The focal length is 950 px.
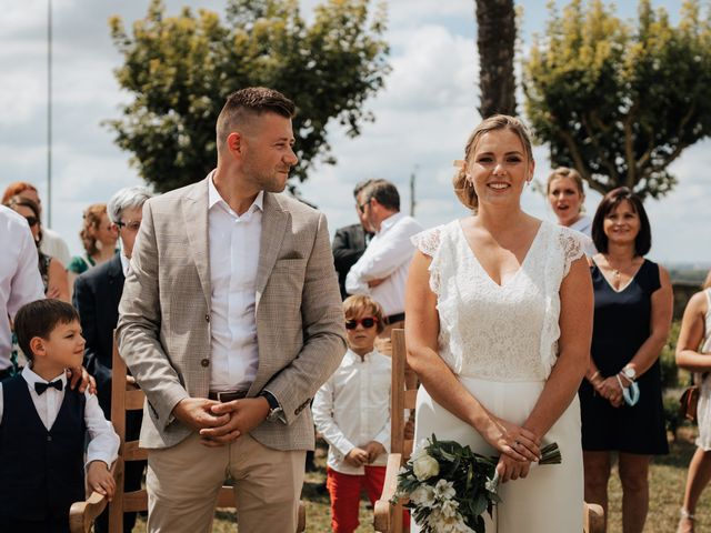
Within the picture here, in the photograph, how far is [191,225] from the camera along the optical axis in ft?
11.6

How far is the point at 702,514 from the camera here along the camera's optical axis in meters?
7.00

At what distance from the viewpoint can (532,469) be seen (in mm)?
3488

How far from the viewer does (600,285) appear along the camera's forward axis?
18.0ft

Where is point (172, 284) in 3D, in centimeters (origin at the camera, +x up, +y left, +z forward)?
(-7, 67, 348)

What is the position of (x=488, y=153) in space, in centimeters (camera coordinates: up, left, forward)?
(43, -50, 360)

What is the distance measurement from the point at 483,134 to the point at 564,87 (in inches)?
1013

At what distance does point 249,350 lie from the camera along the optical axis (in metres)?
3.52

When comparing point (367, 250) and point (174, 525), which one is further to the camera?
point (367, 250)

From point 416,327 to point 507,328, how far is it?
356 millimetres

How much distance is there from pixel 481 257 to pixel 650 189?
26857 mm

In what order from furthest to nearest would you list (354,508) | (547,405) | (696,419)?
1. (696,419)
2. (354,508)
3. (547,405)

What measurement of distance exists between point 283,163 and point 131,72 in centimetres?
1937

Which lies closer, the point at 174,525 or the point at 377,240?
the point at 174,525

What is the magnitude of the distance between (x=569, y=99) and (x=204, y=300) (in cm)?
2631

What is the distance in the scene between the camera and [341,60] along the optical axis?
20031 millimetres

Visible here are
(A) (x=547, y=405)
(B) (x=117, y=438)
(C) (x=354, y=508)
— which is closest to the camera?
(A) (x=547, y=405)

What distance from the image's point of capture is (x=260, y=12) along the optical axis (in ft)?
72.1

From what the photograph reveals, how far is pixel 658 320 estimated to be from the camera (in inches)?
213

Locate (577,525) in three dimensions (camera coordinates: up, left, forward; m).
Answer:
(-0.95, -0.81, 3.48)

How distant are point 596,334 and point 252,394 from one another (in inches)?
106

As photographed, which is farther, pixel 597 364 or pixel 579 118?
pixel 579 118

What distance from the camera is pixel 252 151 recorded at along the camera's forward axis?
11.5 feet
